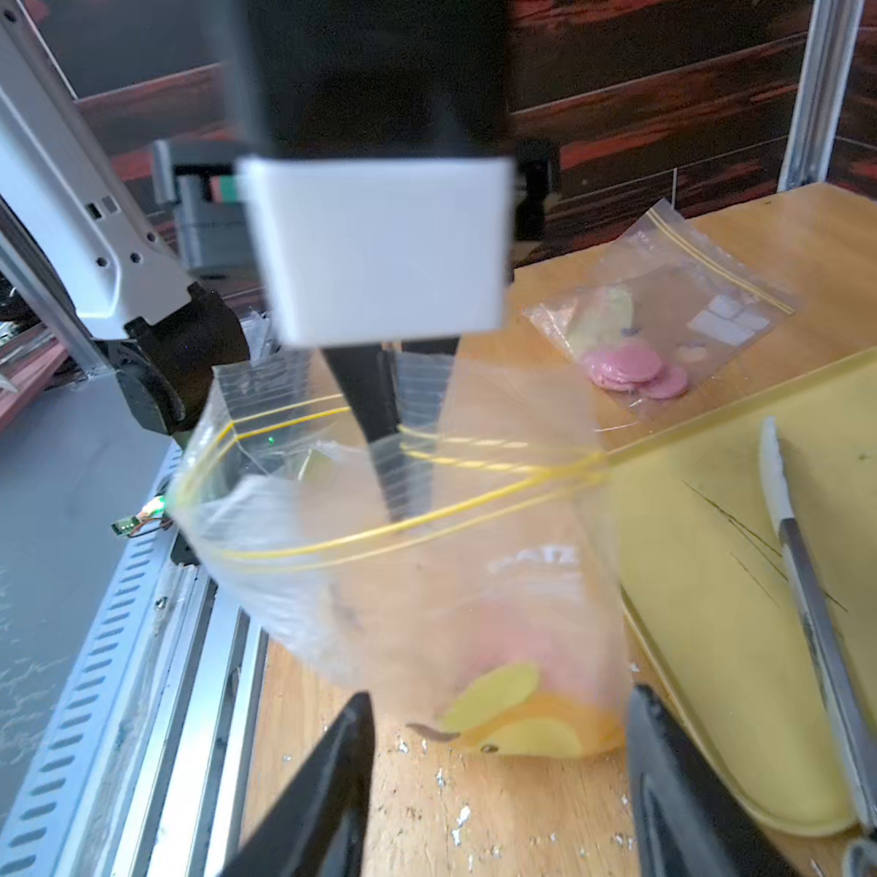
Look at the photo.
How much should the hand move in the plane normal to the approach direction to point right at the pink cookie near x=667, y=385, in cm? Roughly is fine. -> 15 centimeters right, then 6 centimeters down
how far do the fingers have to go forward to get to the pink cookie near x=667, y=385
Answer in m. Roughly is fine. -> 0.33 meters
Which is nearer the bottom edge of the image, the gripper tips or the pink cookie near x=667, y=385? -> the gripper tips
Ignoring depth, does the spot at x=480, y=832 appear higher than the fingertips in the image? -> no
